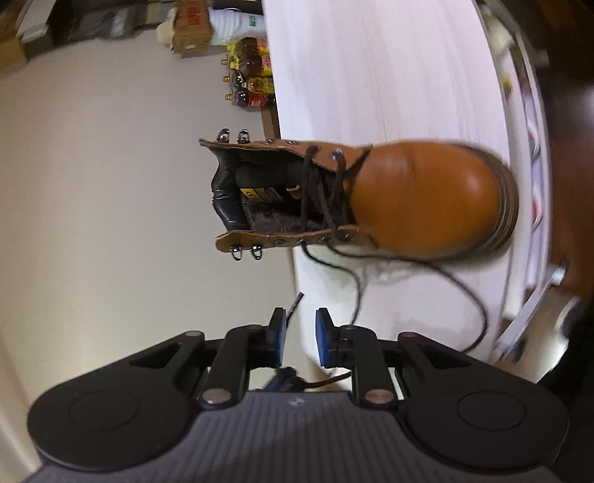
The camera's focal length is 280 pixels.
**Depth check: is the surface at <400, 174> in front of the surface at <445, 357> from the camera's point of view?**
No.

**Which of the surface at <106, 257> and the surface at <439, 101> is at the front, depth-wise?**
The surface at <439, 101>.

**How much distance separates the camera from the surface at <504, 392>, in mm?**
47mm.

